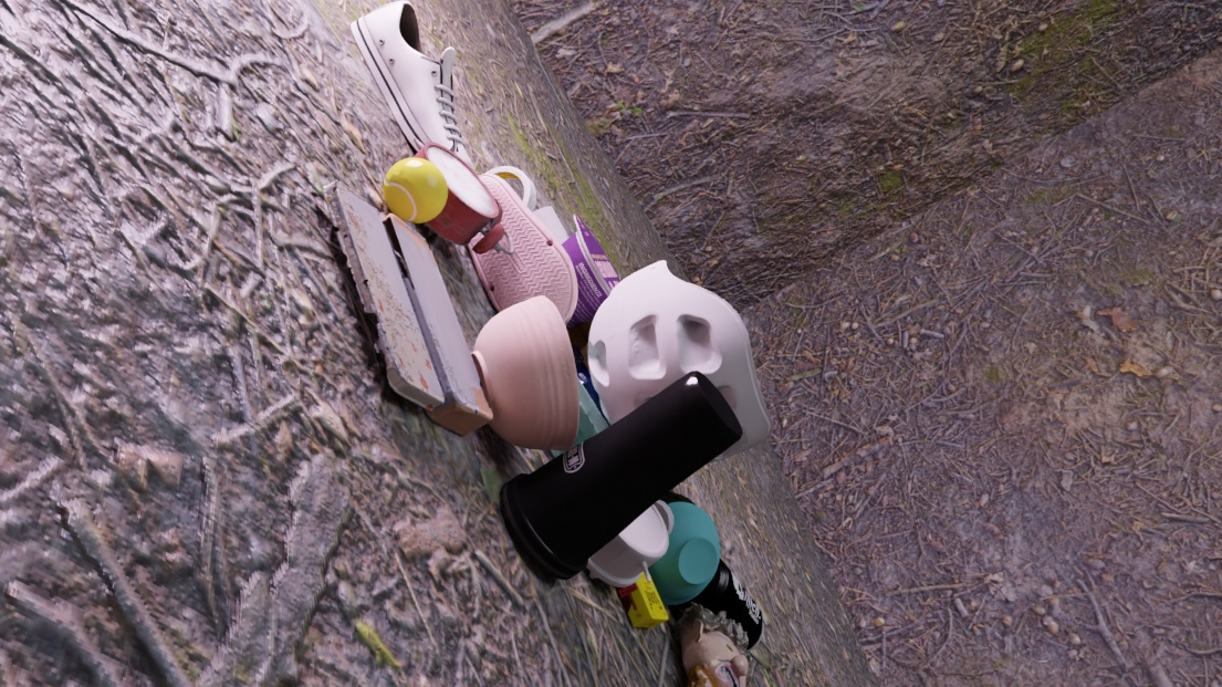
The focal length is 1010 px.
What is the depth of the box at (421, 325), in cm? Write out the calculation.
Edge pixels: (371, 204), (454, 432)
Physical size parallel to the image plane ≈ 21.1 cm
Size in the image = sqrt((454 - 371)^2 + (432 - 204)^2) = 243 px
Depth = focal length * physical size / size in the image = 1010 * 21.1 / 243 = 87.7 cm
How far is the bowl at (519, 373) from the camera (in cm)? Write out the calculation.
Edge pixels: (522, 301), (558, 451)
Physical size parallel to the image plane ≈ 14.6 cm
Size in the image = sqrt((558 - 522)^2 + (451 - 301)^2) = 154 px
Depth = focal length * physical size / size in the image = 1010 * 14.6 / 154 = 95.8 cm
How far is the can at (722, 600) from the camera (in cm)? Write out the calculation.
Edge pixels: (704, 588), (760, 639)
Physical size parallel to the image plane ≈ 9.7 cm
Size in the image = sqrt((760 - 704)^2 + (639 - 588)^2) = 76 px
Depth = focal length * physical size / size in the image = 1010 * 9.7 / 76 = 128.9 cm
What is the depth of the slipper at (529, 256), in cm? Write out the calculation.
Edge pixels: (497, 174), (497, 309)
Physical size parallel to the image plane ≈ 16.2 cm
Size in the image = 309 - 174 = 135 px
Depth = focal length * physical size / size in the image = 1010 * 16.2 / 135 = 121.2 cm
